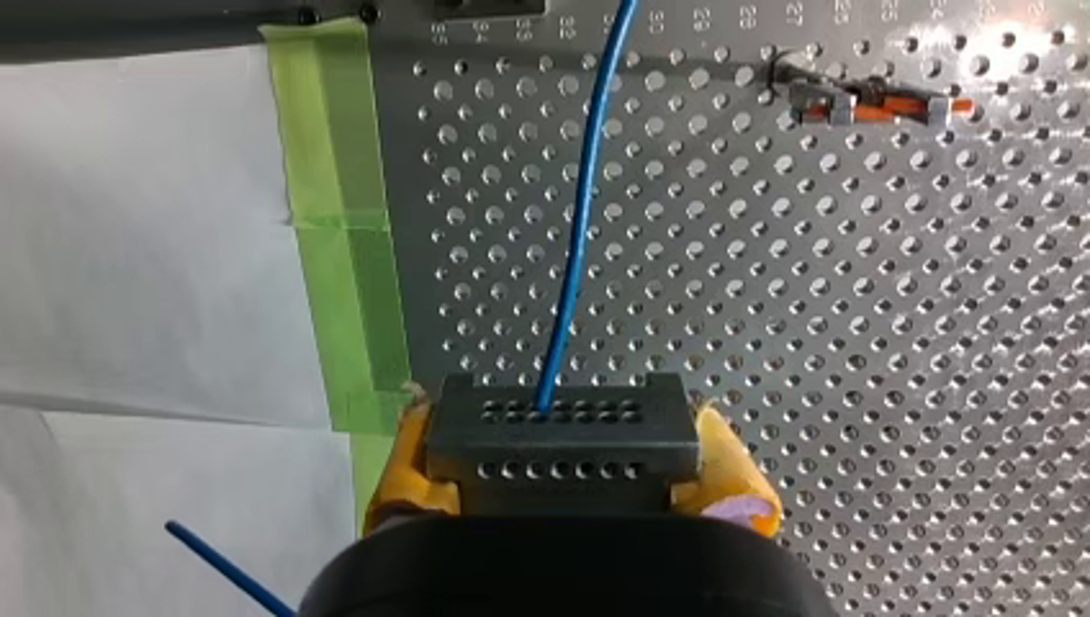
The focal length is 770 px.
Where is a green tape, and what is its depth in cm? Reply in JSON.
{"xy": [320, 60], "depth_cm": 37.0}
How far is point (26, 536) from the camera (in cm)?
51.6
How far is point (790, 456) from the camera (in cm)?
41.7
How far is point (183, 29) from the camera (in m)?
0.38
